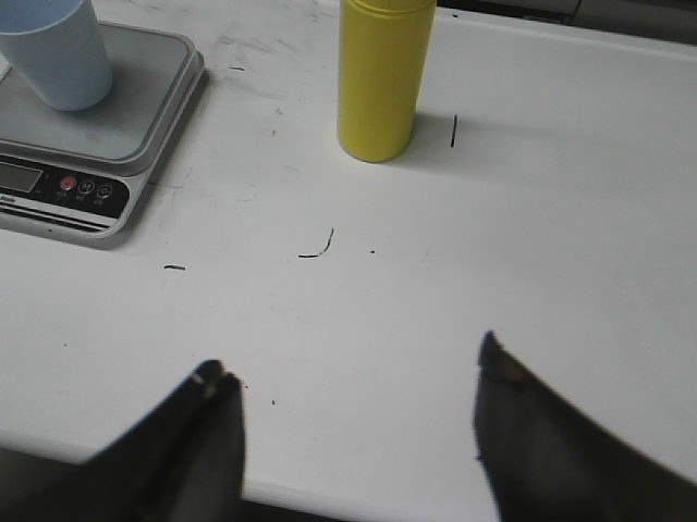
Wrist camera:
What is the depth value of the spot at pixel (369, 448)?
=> 34.3 cm
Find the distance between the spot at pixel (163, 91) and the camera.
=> 44.0 cm
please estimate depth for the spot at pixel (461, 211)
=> 43.8 cm
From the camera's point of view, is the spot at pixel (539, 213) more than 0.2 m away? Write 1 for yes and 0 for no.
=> 1
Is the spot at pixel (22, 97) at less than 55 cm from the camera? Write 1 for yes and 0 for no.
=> 1
